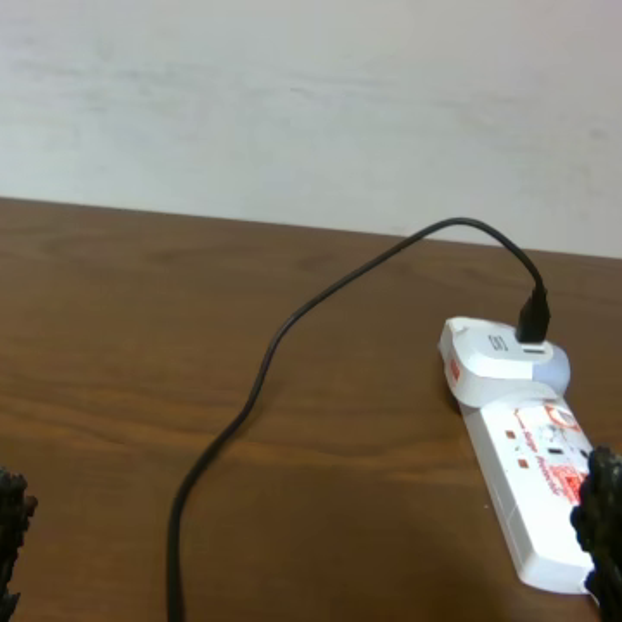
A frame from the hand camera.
Input: How far are the tips of the gripper jaws from the white adaptor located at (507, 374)?
A. 13.7 cm
B. 26.9 cm
Output: B
